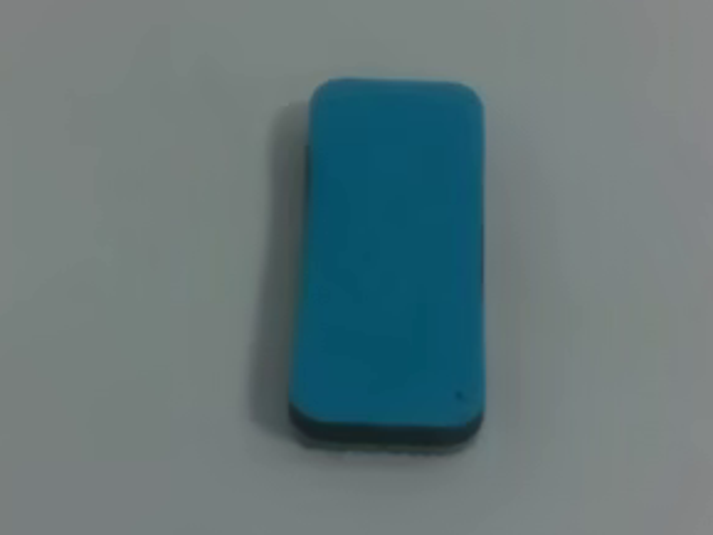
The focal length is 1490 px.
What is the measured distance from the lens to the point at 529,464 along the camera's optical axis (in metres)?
0.364

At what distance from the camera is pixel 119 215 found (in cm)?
40.0

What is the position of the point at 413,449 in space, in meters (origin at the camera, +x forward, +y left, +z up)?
(0.363, -0.014, -0.044)

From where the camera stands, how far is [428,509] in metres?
0.356

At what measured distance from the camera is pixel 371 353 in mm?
359

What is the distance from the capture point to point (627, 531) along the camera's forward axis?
0.355 meters

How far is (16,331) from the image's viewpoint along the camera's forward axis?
380 millimetres

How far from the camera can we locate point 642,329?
1.269ft

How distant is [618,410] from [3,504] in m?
0.151

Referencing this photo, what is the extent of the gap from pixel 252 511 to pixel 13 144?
0.423 feet

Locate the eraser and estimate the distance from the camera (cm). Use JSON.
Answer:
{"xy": [391, 267], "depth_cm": 37.3}

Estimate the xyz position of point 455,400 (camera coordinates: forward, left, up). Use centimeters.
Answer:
(35.6, -2.3, -3.2)

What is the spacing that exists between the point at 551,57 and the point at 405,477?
5.56 inches

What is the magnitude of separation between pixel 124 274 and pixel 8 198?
4.1cm

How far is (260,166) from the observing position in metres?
0.410
